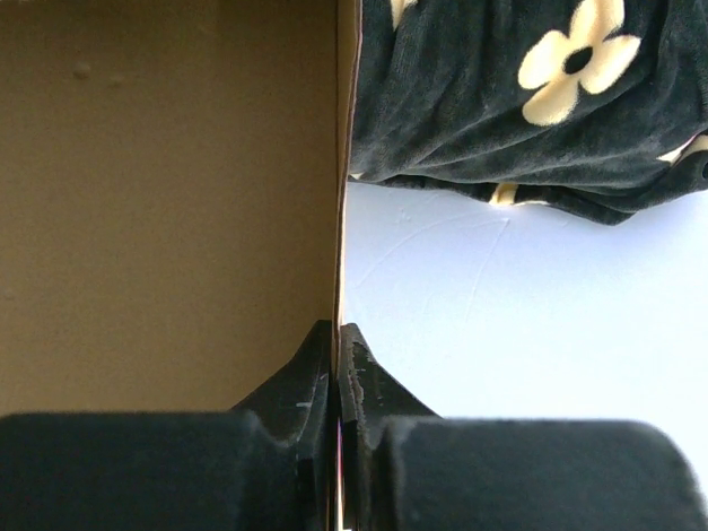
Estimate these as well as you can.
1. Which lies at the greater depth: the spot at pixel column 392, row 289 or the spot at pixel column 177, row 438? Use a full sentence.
Of the pair the spot at pixel column 392, row 289 and the spot at pixel column 177, row 438, the one farther out is the spot at pixel column 392, row 289.
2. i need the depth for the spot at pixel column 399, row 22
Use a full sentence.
The spot at pixel column 399, row 22 has a depth from the camera of 36.1 cm.
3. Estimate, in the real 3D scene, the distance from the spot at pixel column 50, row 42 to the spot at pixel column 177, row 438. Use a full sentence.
The distance of the spot at pixel column 50, row 42 from the spot at pixel column 177, row 438 is about 18.3 cm.
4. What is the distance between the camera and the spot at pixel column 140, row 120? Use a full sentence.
The z-distance from the camera to the spot at pixel column 140, row 120 is 16.5 cm.
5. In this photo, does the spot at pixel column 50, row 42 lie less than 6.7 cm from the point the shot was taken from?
No.
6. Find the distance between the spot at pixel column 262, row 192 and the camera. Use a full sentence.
The camera is separated from the spot at pixel column 262, row 192 by 16.7 cm.
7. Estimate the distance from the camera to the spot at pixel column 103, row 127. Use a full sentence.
From the viewpoint of this photo, the spot at pixel column 103, row 127 is 16.4 cm away.
